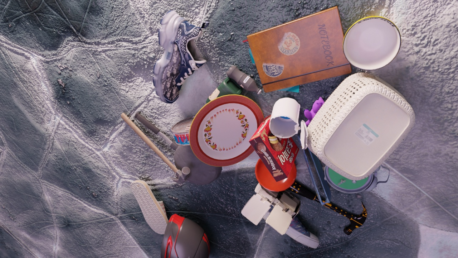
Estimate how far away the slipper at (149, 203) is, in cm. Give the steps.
Edge pixels: (138, 179), (164, 233)
Actual span parallel to the image plane: about 23.5 cm
Span in pixels = sqrt((164 - 138)^2 + (233 - 179)^2) = 60 px
Focal length: about 330 px
Depth = focal length * actual span / span in pixels = 330 * 23.5 / 60 = 129.2 cm
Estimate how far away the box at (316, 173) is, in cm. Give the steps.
Edge pixels: (308, 148), (327, 203)
Actual span parallel to the image plane: about 16.3 cm
Span in pixels = sqrt((327 - 308)^2 + (203 - 148)^2) = 58 px
Depth = focal length * actual span / span in pixels = 330 * 16.3 / 58 = 92.7 cm
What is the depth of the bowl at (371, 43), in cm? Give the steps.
Edge pixels: (343, 43), (401, 43)
Actual span parallel to the image plane: about 13.1 cm
Span in pixels = 401 - 343 = 58 px
Depth = focal length * actual span / span in pixels = 330 * 13.1 / 58 = 74.5 cm
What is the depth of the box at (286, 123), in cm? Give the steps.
Edge pixels: (279, 99), (305, 148)
Actual span parallel to the image plane: about 14.7 cm
Span in pixels = sqrt((305 - 279)^2 + (148 - 99)^2) = 55 px
Depth = focal length * actual span / span in pixels = 330 * 14.7 / 55 = 88.2 cm
